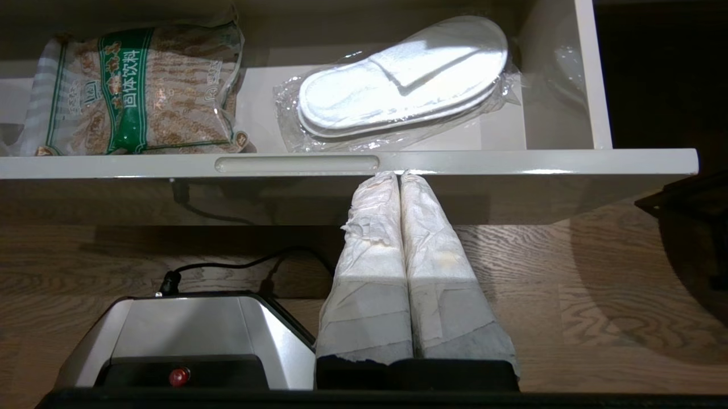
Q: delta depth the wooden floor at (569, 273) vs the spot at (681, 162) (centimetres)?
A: 55.7
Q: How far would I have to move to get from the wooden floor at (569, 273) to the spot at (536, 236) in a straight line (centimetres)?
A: 10.3
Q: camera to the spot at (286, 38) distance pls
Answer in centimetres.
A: 52.0
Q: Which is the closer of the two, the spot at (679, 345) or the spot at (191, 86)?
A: spot at (191, 86)
